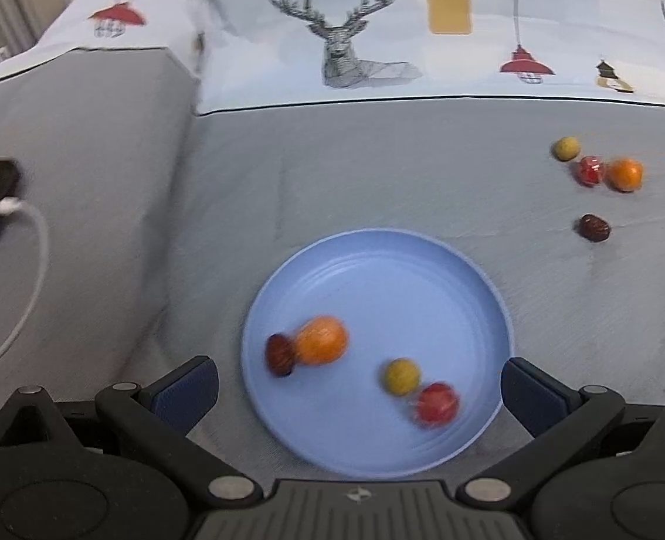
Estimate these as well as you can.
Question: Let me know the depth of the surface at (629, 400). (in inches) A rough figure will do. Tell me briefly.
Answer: The range from the camera to the surface at (629, 400) is 11 in.

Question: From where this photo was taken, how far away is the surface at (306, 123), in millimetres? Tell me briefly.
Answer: Along the camera's viewing axis, the surface at (306, 123) is 478 mm out.

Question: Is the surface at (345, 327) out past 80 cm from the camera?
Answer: no

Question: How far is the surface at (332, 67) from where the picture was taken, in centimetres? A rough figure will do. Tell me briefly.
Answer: Looking through the camera, the surface at (332, 67) is about 52 cm away.

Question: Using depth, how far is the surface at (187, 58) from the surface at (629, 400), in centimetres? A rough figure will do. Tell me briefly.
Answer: The real-world distance between the surface at (187, 58) and the surface at (629, 400) is approximately 54 cm.

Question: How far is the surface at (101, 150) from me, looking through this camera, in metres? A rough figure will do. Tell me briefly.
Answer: From the viewpoint of this photo, the surface at (101, 150) is 0.30 m away.

